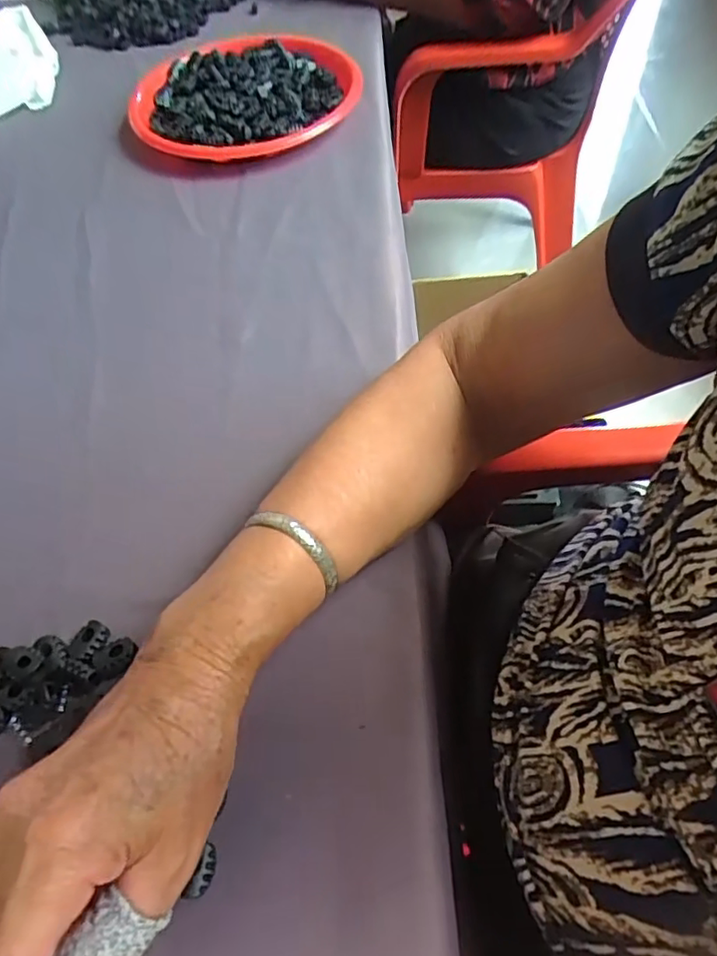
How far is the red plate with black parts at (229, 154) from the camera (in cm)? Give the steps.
Opposite edges: (126, 116), (363, 76)
True span: about 23.1 cm
Span in the image = sqrt((363 - 126)^2 + (116 - 76)^2) = 240 px
Focal length: about 610 px
Distance = focal length * true span / span in the image = 610 * 23.1 / 240 = 58.7 cm
